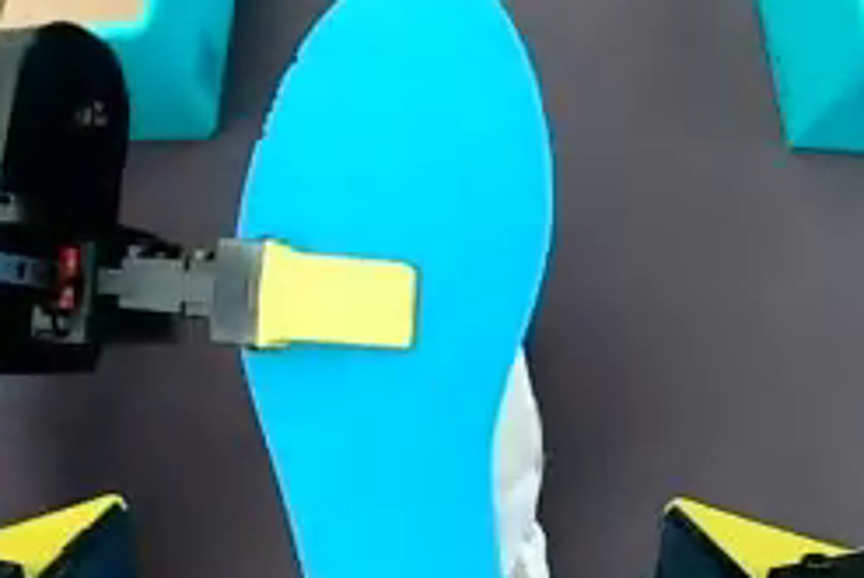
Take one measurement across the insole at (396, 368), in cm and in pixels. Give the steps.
Actual span ≈ 7.2 cm
Edge pixels: (242, 354), (506, 378)
Span in the image = sqrt((506 - 242)^2 + (378 - 354)^2) = 265 px
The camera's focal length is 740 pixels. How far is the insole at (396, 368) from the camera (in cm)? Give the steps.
Depth = focal length * actual span / span in the image = 740 * 7.2 / 265 = 20.1 cm
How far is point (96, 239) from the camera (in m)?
0.190
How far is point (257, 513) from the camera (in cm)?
43.4
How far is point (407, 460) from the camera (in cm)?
19.3
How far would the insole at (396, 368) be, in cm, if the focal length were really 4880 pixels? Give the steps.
Depth = focal length * actual span / span in the image = 4880 * 7.2 / 265 = 132.6 cm
